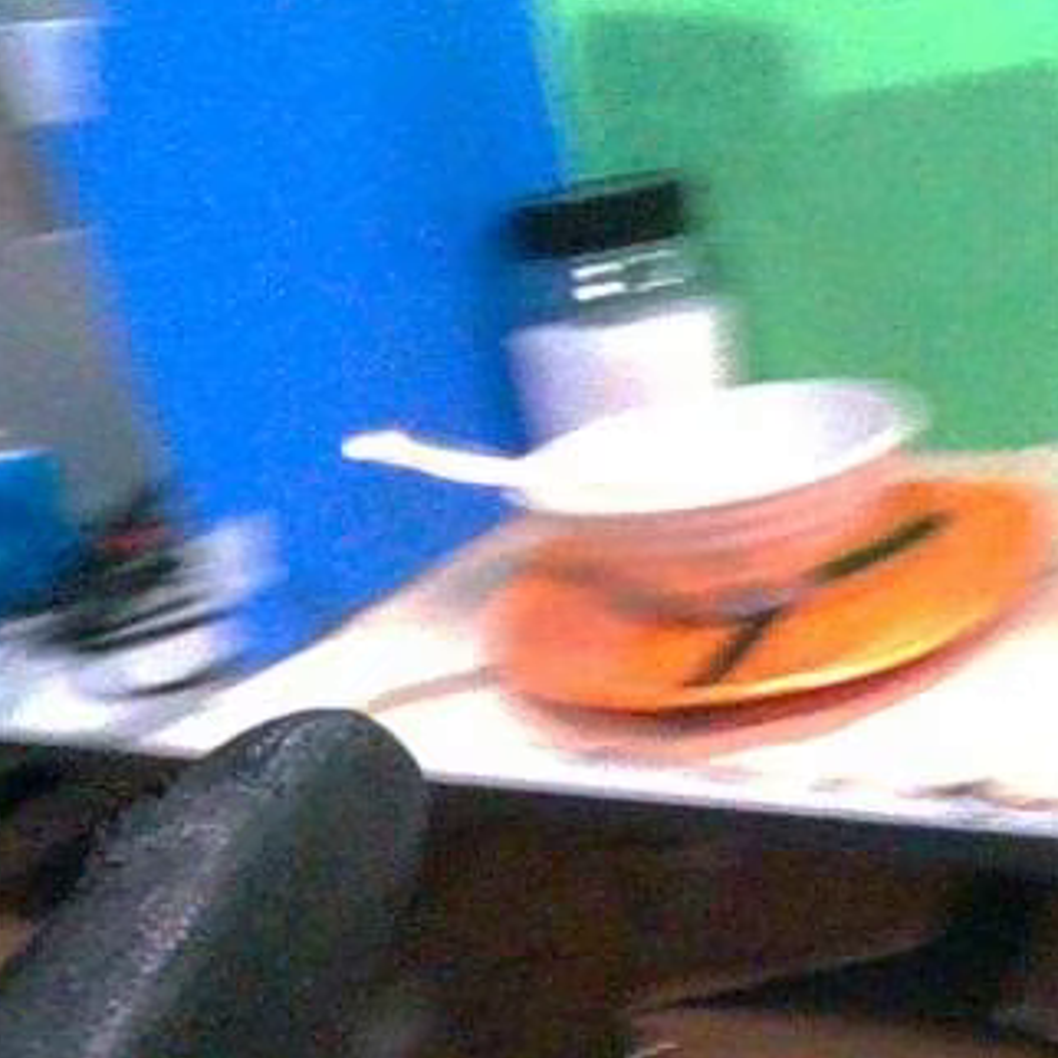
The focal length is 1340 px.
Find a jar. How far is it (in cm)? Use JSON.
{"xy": [619, 317], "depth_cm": 64.2}
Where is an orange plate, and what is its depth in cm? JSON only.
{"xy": [780, 579], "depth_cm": 49.5}
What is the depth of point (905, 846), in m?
0.388
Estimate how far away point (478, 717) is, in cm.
49.2
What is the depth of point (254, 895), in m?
0.073
